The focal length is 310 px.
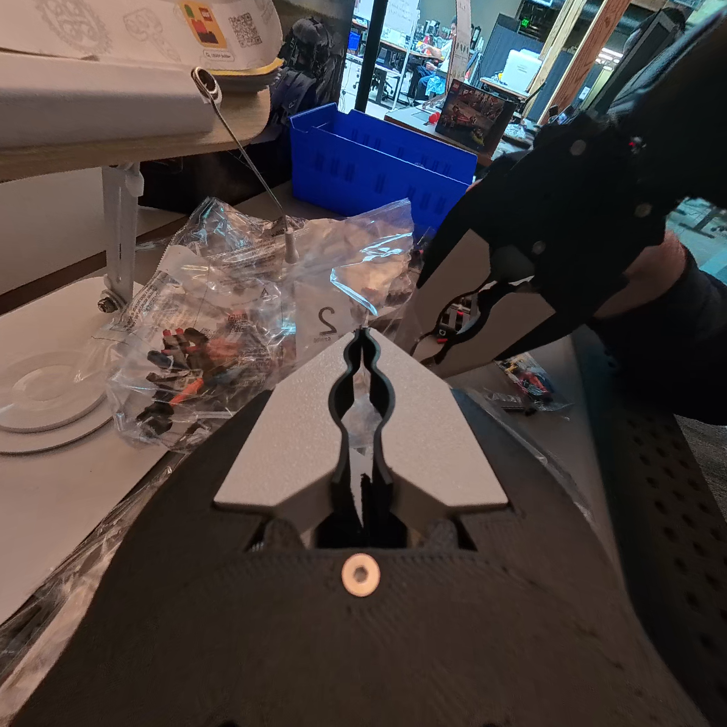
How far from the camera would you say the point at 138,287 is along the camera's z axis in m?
0.28

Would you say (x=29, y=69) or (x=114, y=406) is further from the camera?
(x=114, y=406)

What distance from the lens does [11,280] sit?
254mm

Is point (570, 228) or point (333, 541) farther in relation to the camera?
point (333, 541)

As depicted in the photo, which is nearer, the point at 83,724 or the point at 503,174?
the point at 83,724

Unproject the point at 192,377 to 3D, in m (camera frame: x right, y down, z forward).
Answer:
(-0.120, 0.010, 0.214)

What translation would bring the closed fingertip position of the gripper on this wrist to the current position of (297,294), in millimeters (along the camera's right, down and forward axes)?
(-50, -37, 78)

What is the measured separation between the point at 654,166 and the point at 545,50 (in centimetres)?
740.2

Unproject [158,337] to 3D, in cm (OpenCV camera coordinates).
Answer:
(-15.2, -1.9, 22.6)

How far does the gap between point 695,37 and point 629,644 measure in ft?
0.39

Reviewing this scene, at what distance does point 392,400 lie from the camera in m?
0.09

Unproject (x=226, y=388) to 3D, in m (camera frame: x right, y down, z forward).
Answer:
(-0.099, 0.018, 0.219)

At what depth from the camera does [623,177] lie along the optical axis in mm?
134

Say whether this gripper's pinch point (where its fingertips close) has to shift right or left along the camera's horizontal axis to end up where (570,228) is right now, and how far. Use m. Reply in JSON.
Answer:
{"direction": "right", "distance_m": 0.098}

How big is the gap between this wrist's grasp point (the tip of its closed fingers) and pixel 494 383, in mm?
220

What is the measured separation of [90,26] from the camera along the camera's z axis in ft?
0.35

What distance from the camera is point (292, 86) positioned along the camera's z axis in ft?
1.42

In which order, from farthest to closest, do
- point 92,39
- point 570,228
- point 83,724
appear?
point 570,228
point 92,39
point 83,724

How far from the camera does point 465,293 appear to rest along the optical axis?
6.73 inches

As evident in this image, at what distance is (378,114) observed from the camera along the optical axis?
3938 millimetres

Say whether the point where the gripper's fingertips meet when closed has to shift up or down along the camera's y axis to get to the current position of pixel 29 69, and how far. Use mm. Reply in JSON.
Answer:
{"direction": "up", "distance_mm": 68}

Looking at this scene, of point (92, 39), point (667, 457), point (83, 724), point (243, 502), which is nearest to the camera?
point (83, 724)

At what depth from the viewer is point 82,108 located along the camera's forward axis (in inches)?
3.97

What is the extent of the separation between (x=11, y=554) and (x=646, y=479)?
1.394ft

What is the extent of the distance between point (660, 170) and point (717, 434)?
2467mm

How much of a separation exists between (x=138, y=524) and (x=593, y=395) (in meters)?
0.41

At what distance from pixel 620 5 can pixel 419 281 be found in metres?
4.25
